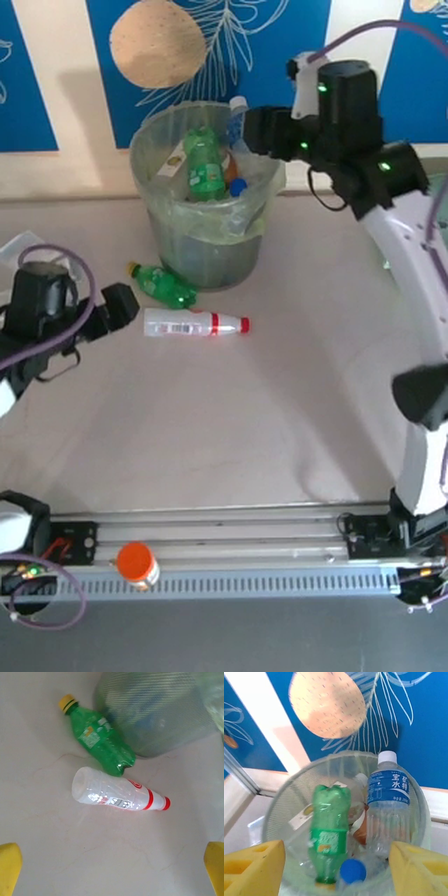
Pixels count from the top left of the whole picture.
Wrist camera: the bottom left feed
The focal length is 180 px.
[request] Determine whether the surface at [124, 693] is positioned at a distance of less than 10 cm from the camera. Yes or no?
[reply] no
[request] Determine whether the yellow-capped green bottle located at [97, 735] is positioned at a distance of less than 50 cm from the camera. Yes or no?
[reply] yes
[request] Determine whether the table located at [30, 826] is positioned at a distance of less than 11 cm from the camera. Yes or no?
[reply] no
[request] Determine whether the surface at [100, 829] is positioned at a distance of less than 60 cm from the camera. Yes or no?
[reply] yes
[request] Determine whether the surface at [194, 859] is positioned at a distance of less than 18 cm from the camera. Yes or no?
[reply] no
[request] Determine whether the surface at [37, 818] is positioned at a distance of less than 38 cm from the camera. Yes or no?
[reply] yes
